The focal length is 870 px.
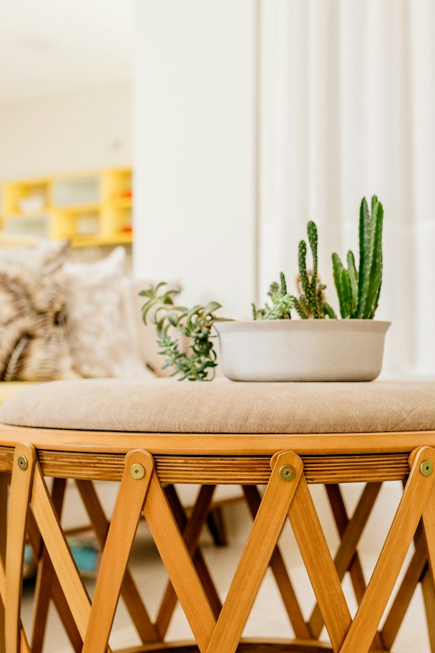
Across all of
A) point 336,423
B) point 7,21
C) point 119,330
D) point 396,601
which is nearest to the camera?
point 336,423

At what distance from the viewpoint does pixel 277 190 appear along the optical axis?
284cm

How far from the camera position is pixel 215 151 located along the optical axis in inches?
119

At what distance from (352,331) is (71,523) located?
109cm

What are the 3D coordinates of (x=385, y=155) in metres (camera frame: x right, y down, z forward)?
(0.50, -0.51, 2.64)

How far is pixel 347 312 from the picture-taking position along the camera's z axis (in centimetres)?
123

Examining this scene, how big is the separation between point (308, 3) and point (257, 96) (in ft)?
1.09

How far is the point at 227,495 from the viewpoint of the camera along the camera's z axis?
2378 millimetres

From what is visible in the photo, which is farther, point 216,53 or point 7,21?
point 7,21

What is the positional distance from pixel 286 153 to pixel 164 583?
4.67 ft

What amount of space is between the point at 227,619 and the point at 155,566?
4.71 ft

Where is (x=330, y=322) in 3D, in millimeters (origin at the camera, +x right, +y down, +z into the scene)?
(139, -4, 1076)

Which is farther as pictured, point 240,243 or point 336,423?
point 240,243

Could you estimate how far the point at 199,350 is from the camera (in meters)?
1.24

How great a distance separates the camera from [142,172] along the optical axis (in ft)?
10.4

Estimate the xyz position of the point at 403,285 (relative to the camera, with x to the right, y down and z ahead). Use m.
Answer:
(0.56, -0.12, 2.65)

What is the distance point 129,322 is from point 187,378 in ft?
4.66

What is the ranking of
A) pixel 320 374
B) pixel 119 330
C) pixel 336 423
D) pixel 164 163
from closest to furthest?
pixel 336 423 < pixel 320 374 < pixel 119 330 < pixel 164 163

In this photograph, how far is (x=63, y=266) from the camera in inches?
100.0

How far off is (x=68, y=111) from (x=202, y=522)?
20.5ft

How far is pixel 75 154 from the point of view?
7094 millimetres

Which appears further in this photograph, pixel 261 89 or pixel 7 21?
pixel 7 21

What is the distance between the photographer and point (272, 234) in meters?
2.86
